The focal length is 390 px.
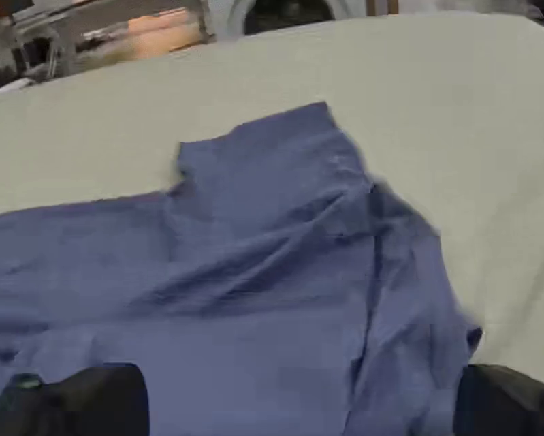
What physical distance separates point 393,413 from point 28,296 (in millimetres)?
284

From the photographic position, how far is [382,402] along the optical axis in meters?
0.170

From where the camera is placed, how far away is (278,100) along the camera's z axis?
1.691 feet

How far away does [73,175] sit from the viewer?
450mm

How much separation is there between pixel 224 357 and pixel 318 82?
0.453 m

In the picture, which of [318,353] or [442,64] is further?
[442,64]

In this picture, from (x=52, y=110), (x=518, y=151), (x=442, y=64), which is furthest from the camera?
(x=52, y=110)

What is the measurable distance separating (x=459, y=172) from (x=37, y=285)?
0.382 m

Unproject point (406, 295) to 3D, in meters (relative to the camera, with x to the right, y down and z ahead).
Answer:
(0.075, 0.044, 0.207)

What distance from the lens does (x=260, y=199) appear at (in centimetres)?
31.8

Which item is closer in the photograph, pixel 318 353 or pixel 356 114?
pixel 318 353

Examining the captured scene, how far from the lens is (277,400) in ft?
0.598

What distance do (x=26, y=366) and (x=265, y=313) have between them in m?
0.171

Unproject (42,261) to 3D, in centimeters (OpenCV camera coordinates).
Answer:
(-21.0, 4.2, 31.5)

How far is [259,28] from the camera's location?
4.565ft

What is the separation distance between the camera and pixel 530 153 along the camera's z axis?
0.322m

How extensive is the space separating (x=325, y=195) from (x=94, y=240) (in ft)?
0.681

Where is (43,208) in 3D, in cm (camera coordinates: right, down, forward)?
(-25.5, -0.7, 38.7)

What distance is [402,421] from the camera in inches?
6.34

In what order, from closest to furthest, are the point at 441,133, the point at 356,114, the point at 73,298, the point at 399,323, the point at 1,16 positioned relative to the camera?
the point at 399,323, the point at 73,298, the point at 441,133, the point at 356,114, the point at 1,16

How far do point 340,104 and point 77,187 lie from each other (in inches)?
13.36

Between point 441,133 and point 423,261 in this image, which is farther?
point 441,133

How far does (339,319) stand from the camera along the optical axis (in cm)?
21.3
